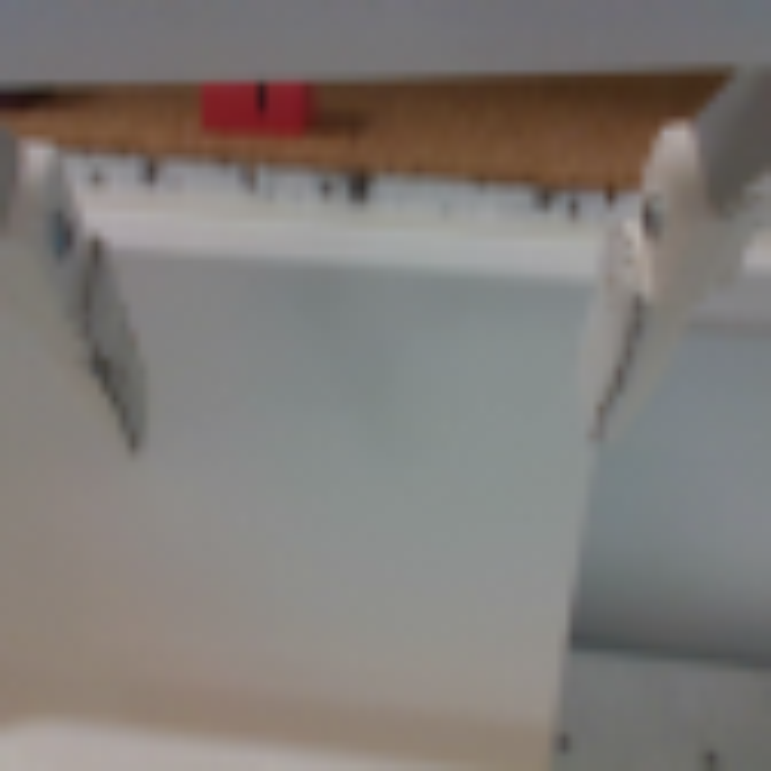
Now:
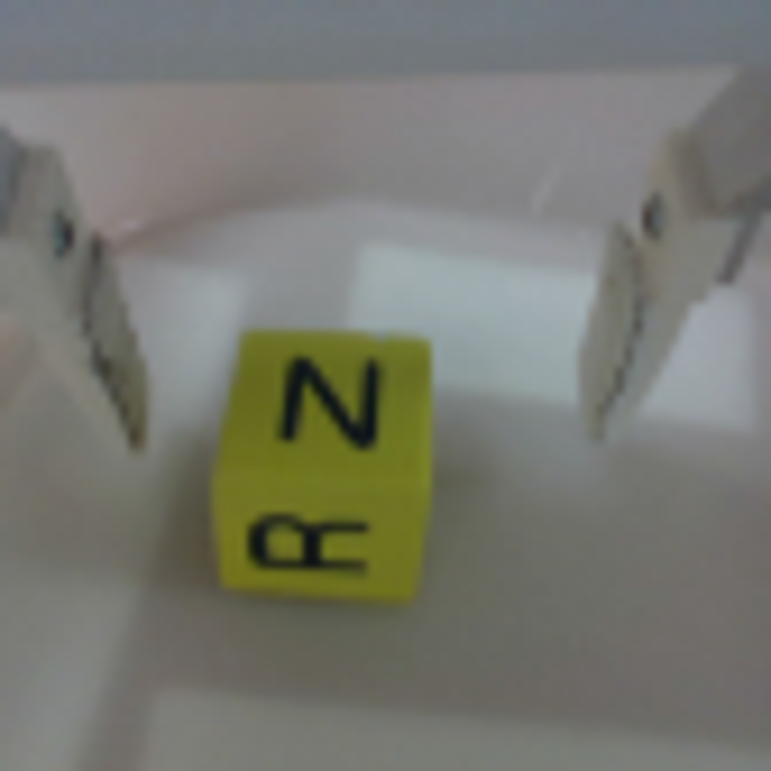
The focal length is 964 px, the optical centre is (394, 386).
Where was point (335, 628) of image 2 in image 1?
out of view
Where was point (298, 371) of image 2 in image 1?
out of view
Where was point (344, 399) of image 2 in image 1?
out of view
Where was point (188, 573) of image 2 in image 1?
out of view
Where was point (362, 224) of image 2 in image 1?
out of view
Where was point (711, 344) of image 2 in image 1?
out of view
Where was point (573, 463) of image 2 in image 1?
out of view
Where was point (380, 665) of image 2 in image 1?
out of view
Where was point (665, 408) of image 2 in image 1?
out of view
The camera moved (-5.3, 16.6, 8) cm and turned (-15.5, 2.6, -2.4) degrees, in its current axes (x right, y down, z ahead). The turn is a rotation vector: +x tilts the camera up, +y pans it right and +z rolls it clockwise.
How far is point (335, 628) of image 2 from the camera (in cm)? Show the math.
Same point in image 1: out of view, so can't triangulate
Estimated depth ~ 16.9 cm
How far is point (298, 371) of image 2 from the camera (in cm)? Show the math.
Same point in image 1: out of view, so can't triangulate
Estimated depth ~ 16.6 cm
